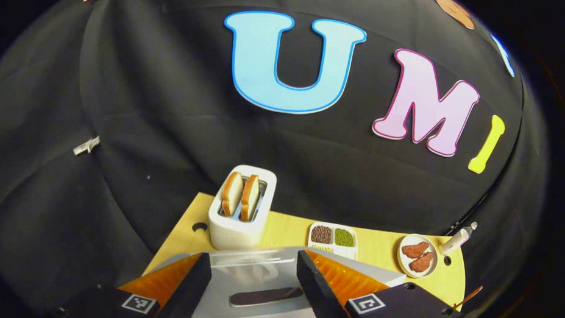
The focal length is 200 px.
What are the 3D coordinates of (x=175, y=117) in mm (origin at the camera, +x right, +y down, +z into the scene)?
(-298, -141, 487)

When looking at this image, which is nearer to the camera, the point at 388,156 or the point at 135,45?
the point at 135,45

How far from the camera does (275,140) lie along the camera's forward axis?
54.1 cm

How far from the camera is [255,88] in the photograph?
0.454 metres

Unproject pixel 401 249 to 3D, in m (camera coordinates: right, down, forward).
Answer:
(0.437, 0.339, 0.523)

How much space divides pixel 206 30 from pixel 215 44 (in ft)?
0.185

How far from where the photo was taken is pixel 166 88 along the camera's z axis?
1.412 feet

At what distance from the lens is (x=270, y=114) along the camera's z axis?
0.498m

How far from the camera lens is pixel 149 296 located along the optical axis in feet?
0.193

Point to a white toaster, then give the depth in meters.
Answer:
(238, 232), 0.383 meters

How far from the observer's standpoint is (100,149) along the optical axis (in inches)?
17.96

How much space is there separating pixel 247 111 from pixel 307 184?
31.4 cm

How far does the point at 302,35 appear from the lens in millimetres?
371

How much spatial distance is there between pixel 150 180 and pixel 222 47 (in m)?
0.586

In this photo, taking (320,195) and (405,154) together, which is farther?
(320,195)

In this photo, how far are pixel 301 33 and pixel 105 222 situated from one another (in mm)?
993

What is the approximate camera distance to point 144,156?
553 mm

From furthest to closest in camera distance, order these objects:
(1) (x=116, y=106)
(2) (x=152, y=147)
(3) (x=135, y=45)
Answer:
(2) (x=152, y=147) → (1) (x=116, y=106) → (3) (x=135, y=45)
